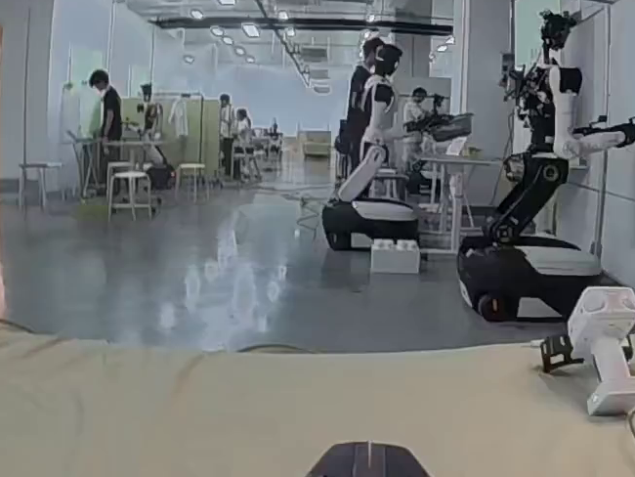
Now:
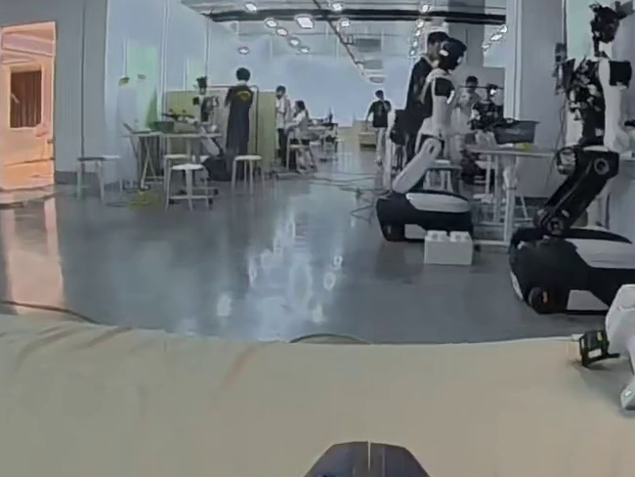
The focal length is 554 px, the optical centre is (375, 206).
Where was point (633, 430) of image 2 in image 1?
[604, 436]
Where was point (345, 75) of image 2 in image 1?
[290, 85]
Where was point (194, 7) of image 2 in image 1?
[140, 13]
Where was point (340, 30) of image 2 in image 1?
[286, 40]
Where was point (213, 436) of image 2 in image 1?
[159, 452]
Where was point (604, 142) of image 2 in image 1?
[553, 148]
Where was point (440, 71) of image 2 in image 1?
[378, 77]
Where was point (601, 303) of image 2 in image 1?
[552, 310]
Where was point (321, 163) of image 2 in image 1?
[266, 173]
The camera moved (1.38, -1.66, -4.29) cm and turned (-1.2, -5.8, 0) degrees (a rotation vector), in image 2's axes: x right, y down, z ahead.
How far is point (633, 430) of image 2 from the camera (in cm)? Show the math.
In image 1: (604, 436)
Lens distortion: too large to triangulate
Estimated depth ≈ 68.6 cm
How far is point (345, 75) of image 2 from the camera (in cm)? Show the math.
In image 1: (290, 85)
Lens distortion: small
Without the rotation = (290, 85) rotated by (1.2, 5.8, 0) degrees = (346, 74)
Disparity in x = 346 − 345 = 1 px, too small to triangulate
Estimated depth ≈ 720.8 cm
